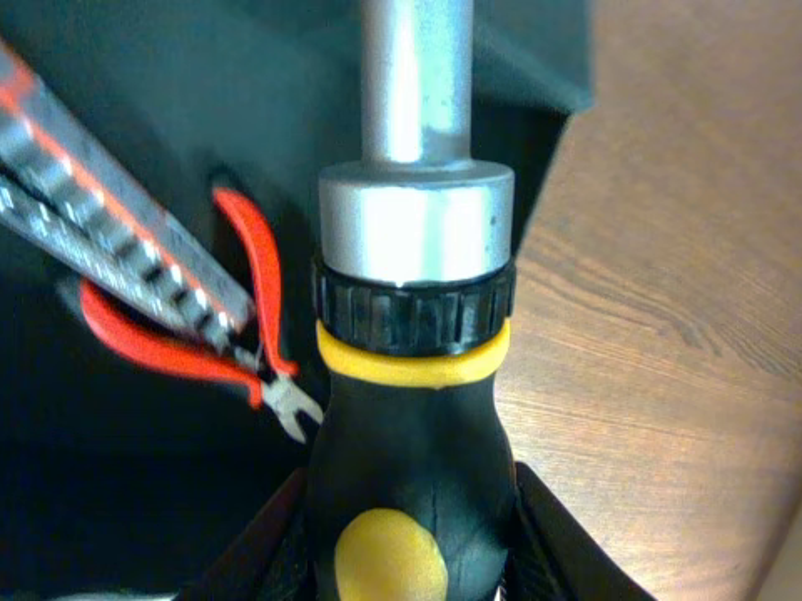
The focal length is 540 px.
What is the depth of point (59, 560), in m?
0.16
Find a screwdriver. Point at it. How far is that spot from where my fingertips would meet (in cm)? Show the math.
Where the fingertips would meet: at (410, 493), depth ~ 9.5 cm
Screwdriver: at (411, 498), depth ~ 7.2 cm
Ahead = object depth - fingertip depth = 7.2 - 9.5 = -2.3 cm
Right of the fingertips ~ 0.0 cm
Down from the fingertips ~ -0.8 cm
Total distance = sqrt(ahead**2 + right**2 + down**2) = sqrt((-2.3)**2 + 0.0**2 + (-0.8)**2) = 2.4 cm
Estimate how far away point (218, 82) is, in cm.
19.3
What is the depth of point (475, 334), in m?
0.07
